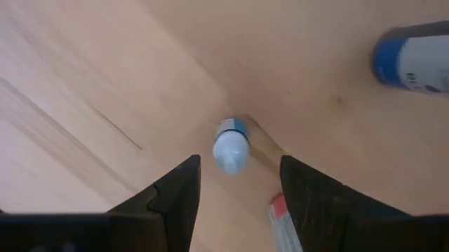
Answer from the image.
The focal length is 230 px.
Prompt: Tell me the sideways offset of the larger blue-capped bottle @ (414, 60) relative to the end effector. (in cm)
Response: 7.5 cm to the right

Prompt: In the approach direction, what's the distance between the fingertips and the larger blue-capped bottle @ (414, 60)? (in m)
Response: approx. 0.010 m

